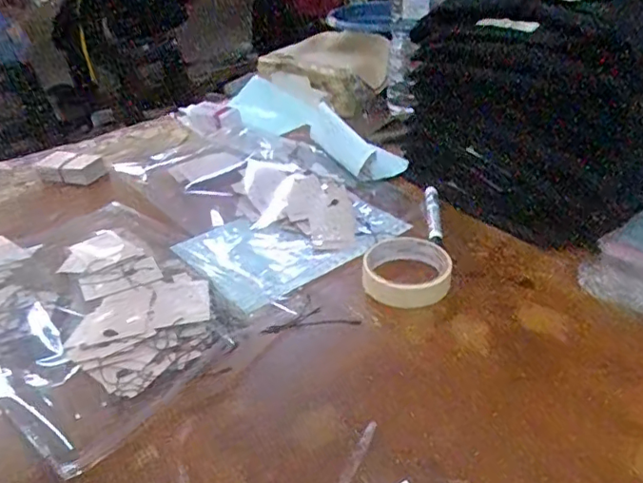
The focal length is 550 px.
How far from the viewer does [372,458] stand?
15.70 inches

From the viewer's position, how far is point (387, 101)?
925mm

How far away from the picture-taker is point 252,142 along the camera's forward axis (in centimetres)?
82.6

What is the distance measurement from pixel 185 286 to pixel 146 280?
0.187 feet

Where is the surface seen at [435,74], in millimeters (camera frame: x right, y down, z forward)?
(134, -196, 652)

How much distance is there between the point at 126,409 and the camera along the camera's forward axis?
44.0 cm

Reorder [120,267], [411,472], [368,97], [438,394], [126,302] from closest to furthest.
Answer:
[411,472] < [438,394] < [126,302] < [120,267] < [368,97]

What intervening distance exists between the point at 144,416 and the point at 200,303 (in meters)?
0.119

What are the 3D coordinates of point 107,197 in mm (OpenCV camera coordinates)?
(-282, -58, 729)

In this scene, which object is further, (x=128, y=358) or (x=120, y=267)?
(x=120, y=267)

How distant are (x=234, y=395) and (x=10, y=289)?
0.286m

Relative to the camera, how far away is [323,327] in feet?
1.712

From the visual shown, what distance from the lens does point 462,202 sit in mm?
669

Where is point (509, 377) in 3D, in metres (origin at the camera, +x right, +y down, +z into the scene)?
(0.155, 0.112, 0.456)

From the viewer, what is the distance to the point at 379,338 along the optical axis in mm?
505

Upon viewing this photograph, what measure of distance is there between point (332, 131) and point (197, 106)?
246 mm

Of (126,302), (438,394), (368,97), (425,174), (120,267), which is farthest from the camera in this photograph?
(368,97)

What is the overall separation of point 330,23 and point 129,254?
53.7 cm

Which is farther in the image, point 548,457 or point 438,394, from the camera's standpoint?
point 438,394

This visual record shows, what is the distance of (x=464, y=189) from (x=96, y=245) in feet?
1.443

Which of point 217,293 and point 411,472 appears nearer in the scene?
point 411,472

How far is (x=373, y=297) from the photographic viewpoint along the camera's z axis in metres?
0.546

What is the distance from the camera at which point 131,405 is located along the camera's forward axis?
0.443 m
